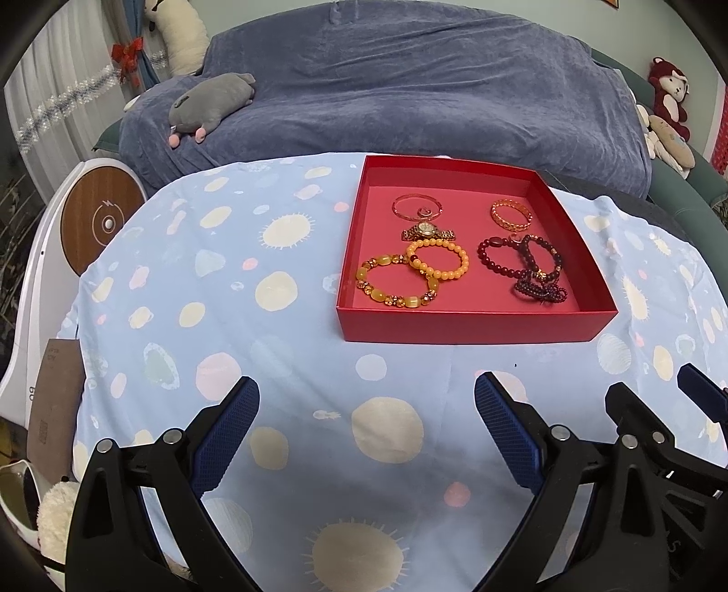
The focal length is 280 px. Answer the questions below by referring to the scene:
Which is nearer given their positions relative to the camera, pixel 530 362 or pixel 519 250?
pixel 530 362

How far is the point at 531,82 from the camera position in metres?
0.783

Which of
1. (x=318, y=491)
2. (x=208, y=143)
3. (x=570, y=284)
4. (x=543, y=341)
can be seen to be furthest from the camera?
(x=208, y=143)

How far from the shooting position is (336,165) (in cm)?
42.5

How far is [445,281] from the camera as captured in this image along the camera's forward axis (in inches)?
10.31

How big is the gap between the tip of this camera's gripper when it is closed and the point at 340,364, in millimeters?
92

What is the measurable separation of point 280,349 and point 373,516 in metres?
0.153

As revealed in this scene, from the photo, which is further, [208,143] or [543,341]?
[208,143]

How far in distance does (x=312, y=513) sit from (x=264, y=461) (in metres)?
0.053

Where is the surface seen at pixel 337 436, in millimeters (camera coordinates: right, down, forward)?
(-20, 101, 182)

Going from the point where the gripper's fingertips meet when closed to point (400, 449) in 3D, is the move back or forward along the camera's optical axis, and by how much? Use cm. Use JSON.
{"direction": "forward", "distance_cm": 4.4}

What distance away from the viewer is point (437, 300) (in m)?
0.249

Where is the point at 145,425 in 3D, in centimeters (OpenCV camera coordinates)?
(-20.3, 12.0, 18.0)

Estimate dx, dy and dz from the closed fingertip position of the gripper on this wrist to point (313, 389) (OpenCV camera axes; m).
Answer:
(-0.039, 0.037, 0.075)

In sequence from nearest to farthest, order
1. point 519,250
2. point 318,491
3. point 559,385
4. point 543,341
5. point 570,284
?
point 318,491, point 559,385, point 543,341, point 570,284, point 519,250

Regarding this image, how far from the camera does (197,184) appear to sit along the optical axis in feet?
1.463

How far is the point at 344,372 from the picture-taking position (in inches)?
8.40

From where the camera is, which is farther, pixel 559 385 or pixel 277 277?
pixel 277 277

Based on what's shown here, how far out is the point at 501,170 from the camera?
320 mm

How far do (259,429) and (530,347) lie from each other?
234 mm

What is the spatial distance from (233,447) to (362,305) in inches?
7.03

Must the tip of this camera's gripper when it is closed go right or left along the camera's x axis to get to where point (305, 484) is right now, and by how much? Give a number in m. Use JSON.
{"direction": "left", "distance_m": 0.041}

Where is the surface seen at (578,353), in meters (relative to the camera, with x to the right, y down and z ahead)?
(0.200, 0.054, 0.201)

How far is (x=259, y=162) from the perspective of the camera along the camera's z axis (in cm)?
46.3

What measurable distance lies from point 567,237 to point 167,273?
489 millimetres

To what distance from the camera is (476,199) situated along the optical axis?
1.124 ft

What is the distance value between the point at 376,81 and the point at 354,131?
419 millimetres
